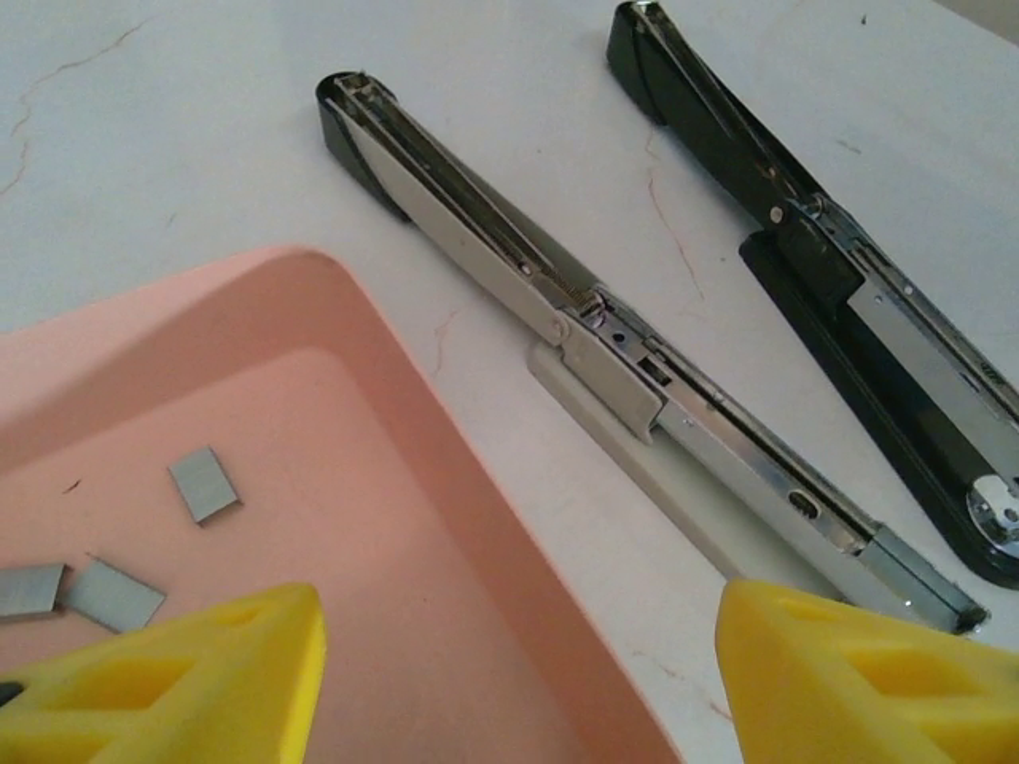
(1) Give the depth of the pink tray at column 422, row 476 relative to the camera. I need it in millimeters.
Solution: 184 mm or so.
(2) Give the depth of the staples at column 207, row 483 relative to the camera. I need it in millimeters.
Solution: 175 mm or so.
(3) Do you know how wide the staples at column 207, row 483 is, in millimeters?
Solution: Looks like 13 mm.
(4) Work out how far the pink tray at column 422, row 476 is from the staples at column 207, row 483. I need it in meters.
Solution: Looks like 0.060 m.
